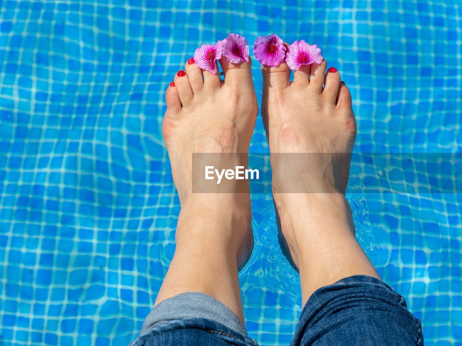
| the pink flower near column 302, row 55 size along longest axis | 3.5 centimetres |
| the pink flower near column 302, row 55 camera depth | 59.7 centimetres |
